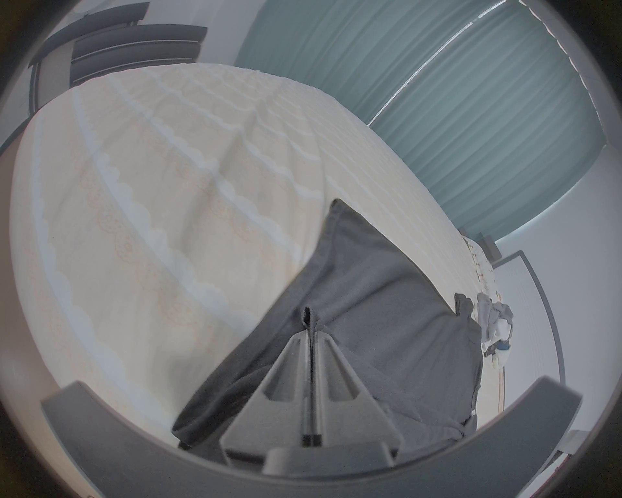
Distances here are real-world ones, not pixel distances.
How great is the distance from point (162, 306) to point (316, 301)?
4.21 inches

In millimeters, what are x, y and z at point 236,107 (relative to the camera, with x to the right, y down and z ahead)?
(-126, -241, 220)

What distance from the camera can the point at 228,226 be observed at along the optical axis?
0.127 meters

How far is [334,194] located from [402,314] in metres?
0.182

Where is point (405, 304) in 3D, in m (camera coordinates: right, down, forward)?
(0.121, 0.070, 0.191)

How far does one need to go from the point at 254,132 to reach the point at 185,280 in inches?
8.64

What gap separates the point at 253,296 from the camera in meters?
0.114

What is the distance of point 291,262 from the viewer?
0.143 m

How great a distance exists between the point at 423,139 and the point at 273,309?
1632mm

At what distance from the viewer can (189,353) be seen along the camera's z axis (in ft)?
0.249

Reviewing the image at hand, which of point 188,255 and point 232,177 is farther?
point 232,177

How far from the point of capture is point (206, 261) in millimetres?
106

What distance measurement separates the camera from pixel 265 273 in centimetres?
12.7

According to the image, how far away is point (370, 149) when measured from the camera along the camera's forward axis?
1.723 feet

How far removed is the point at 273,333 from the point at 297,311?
0.024 meters

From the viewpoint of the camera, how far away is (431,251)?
38.5 centimetres

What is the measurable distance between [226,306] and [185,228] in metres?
0.063

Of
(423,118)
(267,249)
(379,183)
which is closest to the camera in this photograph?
(267,249)

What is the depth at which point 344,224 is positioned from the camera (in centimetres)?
19.9

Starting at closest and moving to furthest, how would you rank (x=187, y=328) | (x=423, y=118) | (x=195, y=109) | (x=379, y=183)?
(x=187, y=328), (x=195, y=109), (x=379, y=183), (x=423, y=118)

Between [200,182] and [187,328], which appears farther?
[200,182]

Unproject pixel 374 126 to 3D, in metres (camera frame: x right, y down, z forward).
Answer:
(0.538, -1.028, 1.173)

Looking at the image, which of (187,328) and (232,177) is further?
(232,177)
